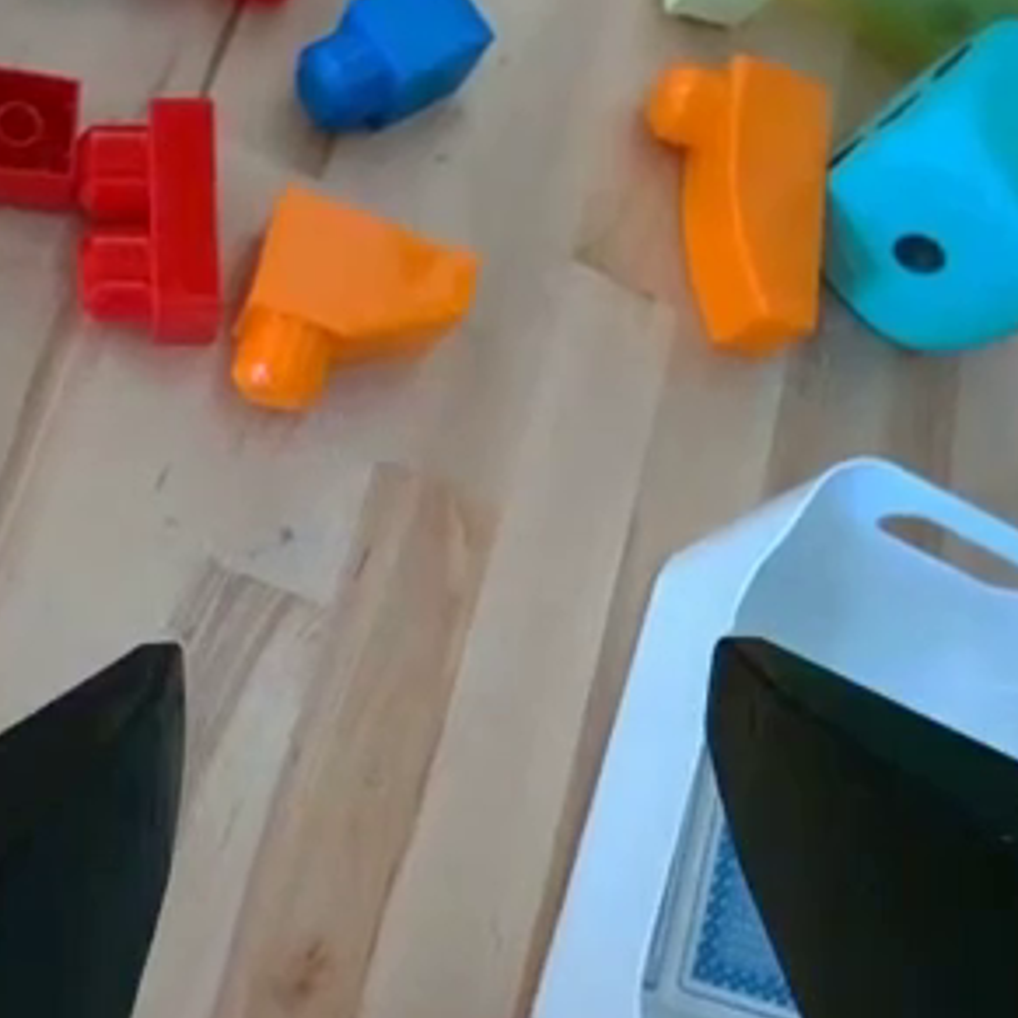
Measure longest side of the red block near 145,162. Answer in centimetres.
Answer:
It comes to about 5.9 centimetres.
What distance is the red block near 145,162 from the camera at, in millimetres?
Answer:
About 320 millimetres from the camera.
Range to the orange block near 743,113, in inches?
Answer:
Approximately 15.0 inches.
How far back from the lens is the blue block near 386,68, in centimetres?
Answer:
The depth is 34.5 centimetres.
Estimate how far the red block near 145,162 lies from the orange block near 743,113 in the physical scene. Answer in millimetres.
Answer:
About 203 millimetres.
